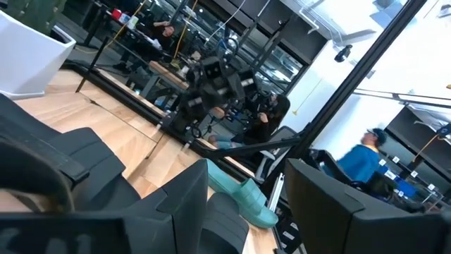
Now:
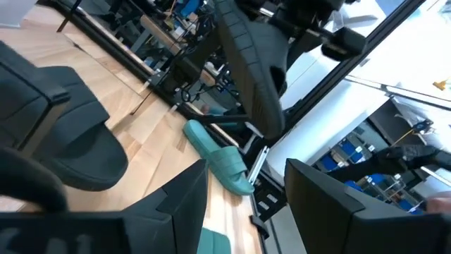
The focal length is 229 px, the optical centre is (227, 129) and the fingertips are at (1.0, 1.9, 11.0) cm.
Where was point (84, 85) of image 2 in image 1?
[101, 142]
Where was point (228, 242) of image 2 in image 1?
out of view
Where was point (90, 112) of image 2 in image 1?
[107, 167]
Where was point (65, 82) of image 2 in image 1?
[85, 143]
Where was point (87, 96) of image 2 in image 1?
[103, 153]
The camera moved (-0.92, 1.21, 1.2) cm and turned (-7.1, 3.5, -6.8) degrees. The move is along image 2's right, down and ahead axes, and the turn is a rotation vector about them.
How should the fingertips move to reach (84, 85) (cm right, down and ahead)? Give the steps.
In image 1: (101, 142)
Lens distortion: small
Corrected for the turn = (101, 142) rotated by (7.1, -3.5, 6.8) degrees = (82, 97)
Parallax in y = 97 - 85 = 12 px
Pixels from centre = 97 - 129 = -32 px
Depth = (focal length * move down - pixels from centre * move ahead) / parallax = (229 * 1.21 - (-32) * 1.2) / 12 = (277.09 - (-38.4)) / 12 = 315.49 / 12 = 26.3 cm
Right of the camera = (x - centre x) * depth / focal length = (84 - 227) * 26.3 / 229 = -16.4 cm
Down from the camera = (y - centre y) * depth / focal length = (85 - 129) * 26.3 / 229 = -5.1 cm
Offset = (right, down, depth) - fingertips = (-16.4, -5.1, 26.3) - (1.0, 1.9, 11.0) = (-17.4, -7.0, 15.3) cm
Would the fingertips close on that exact spot? no
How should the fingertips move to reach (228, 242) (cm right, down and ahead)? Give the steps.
In image 1: out of view, so can't triangulate
Estimated depth ≈ 30.3 cm
Right of the camera ≈ 0.2 cm
Down from the camera ≈ 15.1 cm
Offset = (right, down, depth) - fingertips = (0.2, 15.1, 30.3) - (1.0, 1.9, 11.0) = (-0.8, 13.2, 19.3) cm
Would the fingertips close on that exact spot? no
